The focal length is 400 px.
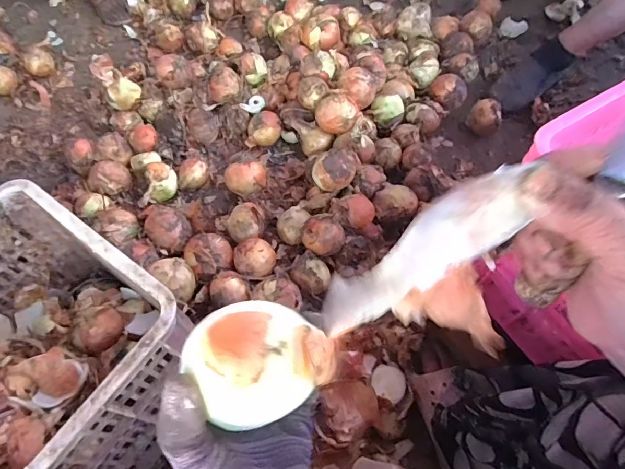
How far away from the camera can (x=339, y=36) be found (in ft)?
3.411

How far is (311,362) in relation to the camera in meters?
0.228

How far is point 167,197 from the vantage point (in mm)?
856

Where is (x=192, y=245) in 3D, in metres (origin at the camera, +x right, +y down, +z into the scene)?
(-0.224, 0.020, 0.750)

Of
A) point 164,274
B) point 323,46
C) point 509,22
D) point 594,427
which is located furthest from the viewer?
point 509,22

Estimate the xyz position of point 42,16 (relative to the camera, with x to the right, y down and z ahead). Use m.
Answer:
(-0.864, -0.695, 1.261)

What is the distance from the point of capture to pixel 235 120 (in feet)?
3.078

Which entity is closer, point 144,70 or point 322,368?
point 322,368

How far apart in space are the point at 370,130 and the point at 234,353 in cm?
74.5

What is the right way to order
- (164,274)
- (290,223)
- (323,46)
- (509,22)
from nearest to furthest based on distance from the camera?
(164,274) < (290,223) < (323,46) < (509,22)

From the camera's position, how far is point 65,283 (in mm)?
741

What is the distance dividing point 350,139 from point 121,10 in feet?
3.050

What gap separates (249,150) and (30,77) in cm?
68.9

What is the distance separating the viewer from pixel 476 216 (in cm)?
21.0

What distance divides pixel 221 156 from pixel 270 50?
0.418m

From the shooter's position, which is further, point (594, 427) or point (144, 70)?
point (144, 70)

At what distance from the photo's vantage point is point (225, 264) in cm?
75.0

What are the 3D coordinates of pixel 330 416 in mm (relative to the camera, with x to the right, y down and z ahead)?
(26, 273, 610)

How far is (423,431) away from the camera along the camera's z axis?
655mm

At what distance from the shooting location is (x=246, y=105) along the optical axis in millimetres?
961

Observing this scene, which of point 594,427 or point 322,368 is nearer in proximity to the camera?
point 322,368

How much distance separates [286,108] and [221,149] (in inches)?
7.14

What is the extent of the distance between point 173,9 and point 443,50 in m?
0.797
